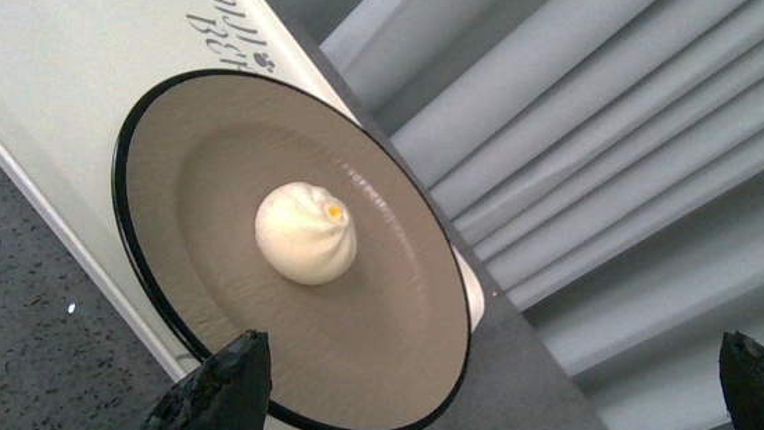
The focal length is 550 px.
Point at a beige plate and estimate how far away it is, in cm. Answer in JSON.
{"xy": [370, 343], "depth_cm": 30.3}
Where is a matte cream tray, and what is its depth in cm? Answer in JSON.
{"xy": [111, 9], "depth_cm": 35.2}
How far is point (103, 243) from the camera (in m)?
0.25
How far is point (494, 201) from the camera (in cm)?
50.3
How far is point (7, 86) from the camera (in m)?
0.26
